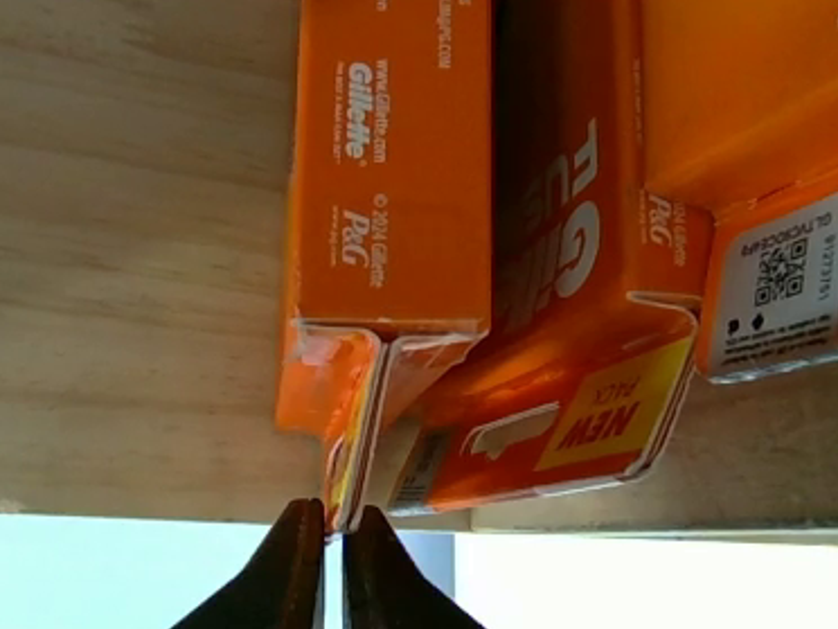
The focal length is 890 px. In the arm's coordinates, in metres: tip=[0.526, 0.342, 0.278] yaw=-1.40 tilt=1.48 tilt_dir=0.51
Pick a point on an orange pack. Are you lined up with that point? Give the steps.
Orange pack: pixel (390, 208)
Where the gripper would land if lowered vertically: (590, 526)
Error right in the image ~ 0.048 m, ignoring height (the point only appears left of the landing spot because of the viewpoint)
Error up in the image ~ 0.028 m
Image right, in the arm's axes = (cos(yaw), sin(yaw)) = (cos(-1.40), sin(-1.40)) = (0.170, -0.985)
Image up, in the arm's axes = (-sin(yaw), cos(yaw)) = (0.985, 0.170)
Move = error right * image right + error up * image up = 0.048 * (0.170, -0.985) + 0.028 * (0.985, 0.170) = (0.036, -0.043) m
Target = tip + move = (0.526, 0.342) + (0.036, -0.043) = (0.562, 0.299) m
Distance to move = sqrt(0.036**2 + (-0.043)**2) = 0.056 m
Lined up (within 0.02 m)? 0.056 >= 0.02, so no
